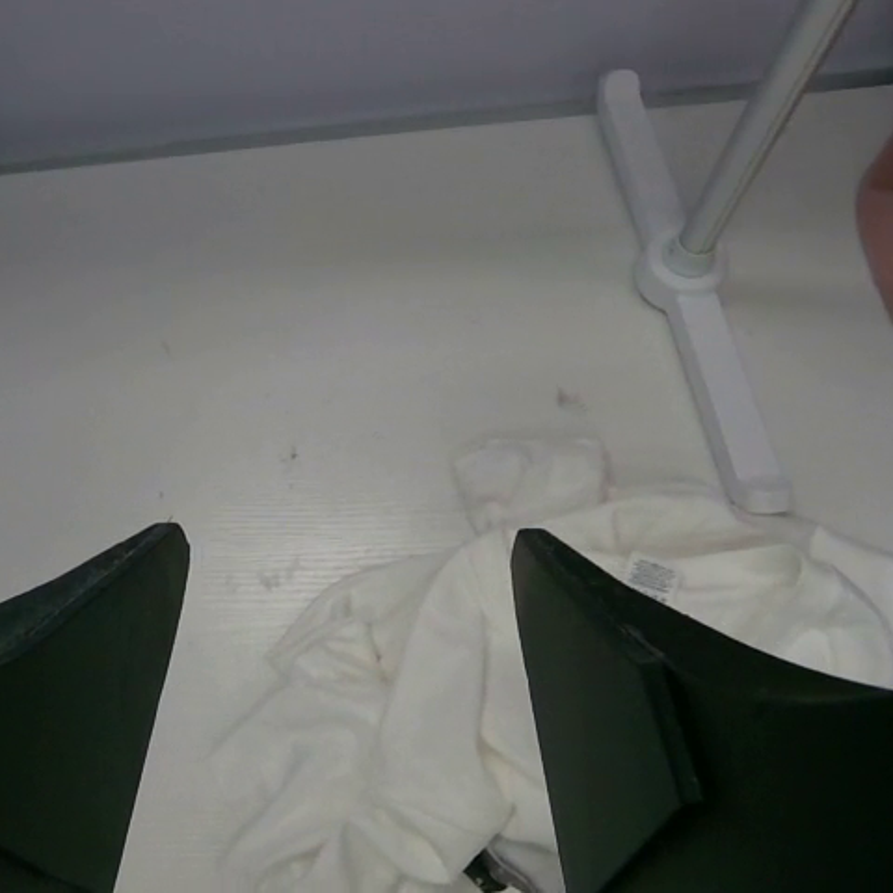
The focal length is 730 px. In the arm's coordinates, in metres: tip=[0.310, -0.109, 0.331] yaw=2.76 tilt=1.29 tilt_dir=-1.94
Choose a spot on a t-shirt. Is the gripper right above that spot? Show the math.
T-shirt: at (436, 689)
Spot straight below the gripper: (397, 686)
Error right in the image ~ 0.020 m
Error up in the image ~ -0.003 m
Image right, in the arm's axes = (cos(yaw), sin(yaw)) = (cos(2.76), sin(2.76)) = (-0.928, 0.372)
Image up, in the arm's axes = (-sin(yaw), cos(yaw)) = (-0.372, -0.928)
Move = error right * image right + error up * image up = 0.020 * (-0.928, 0.372) + (-0.003) * (-0.372, -0.928) = (-0.017, 0.010) m
New position = tip + move = (0.310, -0.109) + (-0.017, 0.010) = (0.293, -0.099) m
Distance to move = sqrt((-0.017)**2 + 0.010**2) = 0.01972 m
Lined up (within 0.02 m)? 0.01972 < 0.02, so yes
